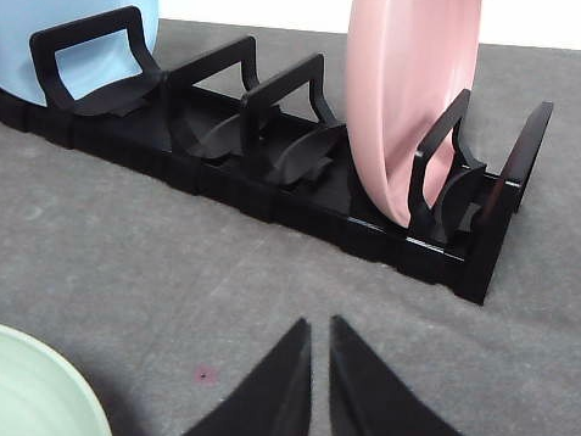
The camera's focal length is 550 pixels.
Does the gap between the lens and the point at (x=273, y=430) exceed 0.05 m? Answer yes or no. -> yes
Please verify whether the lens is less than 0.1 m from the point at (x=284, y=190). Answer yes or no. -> no
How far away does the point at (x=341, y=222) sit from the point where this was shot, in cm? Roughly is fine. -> ~33 cm
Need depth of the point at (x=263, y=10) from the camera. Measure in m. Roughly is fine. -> ~0.68 m
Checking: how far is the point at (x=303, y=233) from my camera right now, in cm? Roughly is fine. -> ~35 cm
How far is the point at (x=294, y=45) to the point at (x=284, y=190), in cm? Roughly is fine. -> ~35 cm
